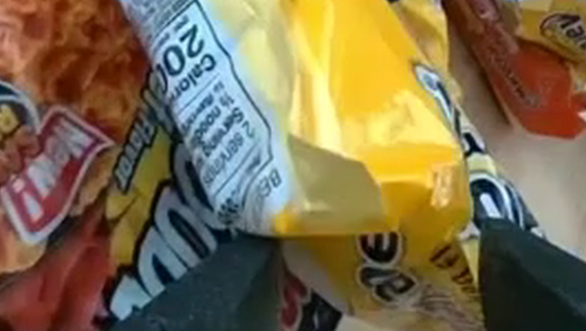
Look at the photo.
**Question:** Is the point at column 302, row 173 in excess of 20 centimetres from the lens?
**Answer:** No

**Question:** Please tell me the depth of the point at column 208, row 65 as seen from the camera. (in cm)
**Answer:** The point at column 208, row 65 sits 10.5 centimetres from the camera.

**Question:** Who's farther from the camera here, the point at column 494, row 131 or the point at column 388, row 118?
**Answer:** Depth comparison of the point at column 494, row 131 and the point at column 388, row 118: the farther is the point at column 494, row 131.

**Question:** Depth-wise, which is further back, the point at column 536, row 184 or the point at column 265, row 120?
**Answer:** Seen from the camera, of the point at column 536, row 184 and the point at column 265, row 120 the further one is the point at column 536, row 184.

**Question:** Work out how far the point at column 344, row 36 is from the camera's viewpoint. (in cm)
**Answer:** From the lens, the point at column 344, row 36 is about 10.1 centimetres away.

